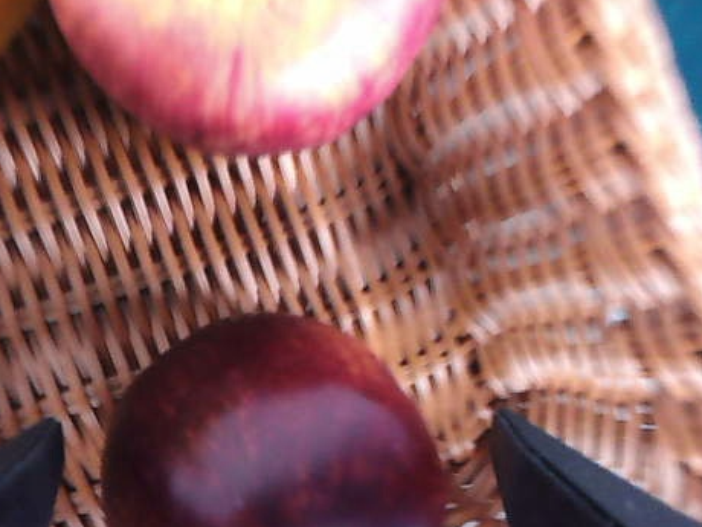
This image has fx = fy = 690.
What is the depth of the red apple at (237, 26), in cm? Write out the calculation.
Physical size ≈ 5.9 cm
Endpoints: (60, 26), (434, 26)
Size in the image = 434 - 60 = 374 px
Depth = focal length · physical size / size in the image = 690 · 5.9 / 374 = 10.9 cm
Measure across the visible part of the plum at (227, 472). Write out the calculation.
Physical size ≈ 5.9 cm
Endpoints: (103, 472), (444, 472)
Size in the image = 444 - 103 = 341 px
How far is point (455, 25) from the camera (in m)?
0.144
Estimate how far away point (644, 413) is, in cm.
13.9
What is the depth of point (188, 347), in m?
0.124
